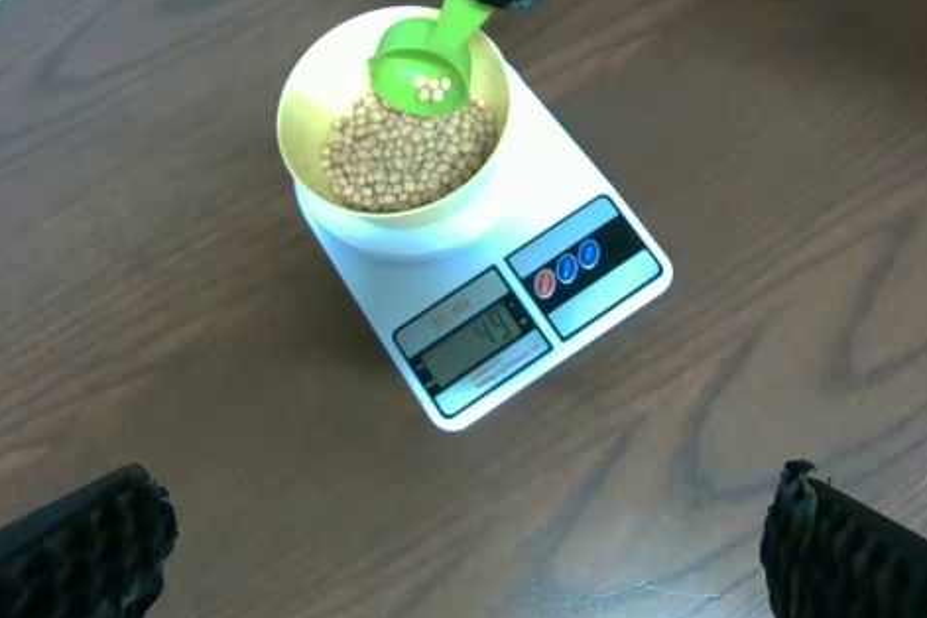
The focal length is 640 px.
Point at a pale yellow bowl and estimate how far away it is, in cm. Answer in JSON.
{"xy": [325, 83], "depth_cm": 34.3}
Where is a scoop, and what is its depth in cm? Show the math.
Pixel: (422, 58)
Endpoints: (413, 19), (470, 82)
Size in pixels = √((470 − 413)² + (82 − 19)²) = 85 px
True size ≈ 3.5 cm
Depth = focal length × true size ÷ size in pixels = 640 × 3.5 ÷ 85 = 26.4 cm
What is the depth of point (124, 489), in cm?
8.6
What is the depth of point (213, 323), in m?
0.38
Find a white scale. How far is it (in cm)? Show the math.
Pixel: (489, 304)
Endpoints: (366, 317), (597, 167)
Size in pixels = √((597 − 366)² + (317 − 167)²) = 275 px
True size ≈ 15.1 cm
Depth = focal length × true size ÷ size in pixels = 640 × 15.1 ÷ 275 = 35.1 cm
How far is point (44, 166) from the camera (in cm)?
43.0
